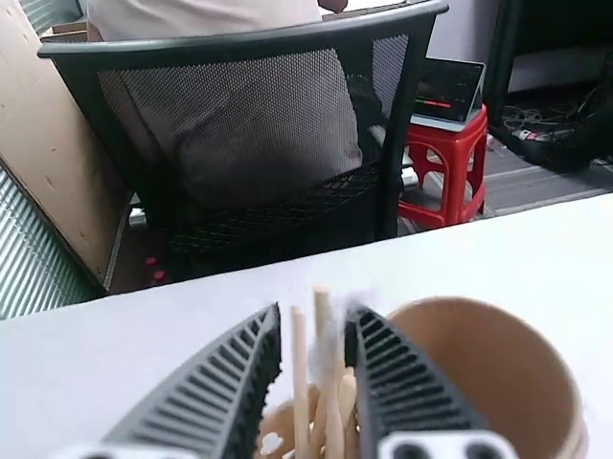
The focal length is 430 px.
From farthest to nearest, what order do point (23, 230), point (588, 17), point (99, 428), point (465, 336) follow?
point (588, 17) > point (23, 230) > point (99, 428) > point (465, 336)

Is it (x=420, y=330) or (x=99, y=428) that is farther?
(x=99, y=428)

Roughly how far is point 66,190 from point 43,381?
92.9 centimetres

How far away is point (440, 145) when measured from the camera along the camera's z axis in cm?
139.9

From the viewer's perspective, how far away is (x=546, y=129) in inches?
79.39

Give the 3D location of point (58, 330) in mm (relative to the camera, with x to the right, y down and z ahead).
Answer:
(-238, 106, 438)

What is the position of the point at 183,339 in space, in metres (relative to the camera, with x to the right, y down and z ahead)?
(-0.107, 0.109, 0.413)

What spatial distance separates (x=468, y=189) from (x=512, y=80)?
946mm

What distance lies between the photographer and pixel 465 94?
4.633 feet

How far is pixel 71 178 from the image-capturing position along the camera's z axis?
4.064ft

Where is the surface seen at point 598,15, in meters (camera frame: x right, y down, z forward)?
(1.402, -0.971, 2.006)

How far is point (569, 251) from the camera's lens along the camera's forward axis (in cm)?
45.1

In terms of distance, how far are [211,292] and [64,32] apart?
1.365 meters

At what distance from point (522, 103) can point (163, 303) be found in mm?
2278

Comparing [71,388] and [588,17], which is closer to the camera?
[71,388]

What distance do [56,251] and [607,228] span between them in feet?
3.740

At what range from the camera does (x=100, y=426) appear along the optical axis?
0.356 m

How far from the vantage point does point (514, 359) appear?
192 millimetres

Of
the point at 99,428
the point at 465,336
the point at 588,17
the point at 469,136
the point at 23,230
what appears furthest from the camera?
the point at 588,17

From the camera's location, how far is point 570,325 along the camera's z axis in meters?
0.388

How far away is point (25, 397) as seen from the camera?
38.3cm

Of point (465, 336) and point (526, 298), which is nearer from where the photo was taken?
point (465, 336)
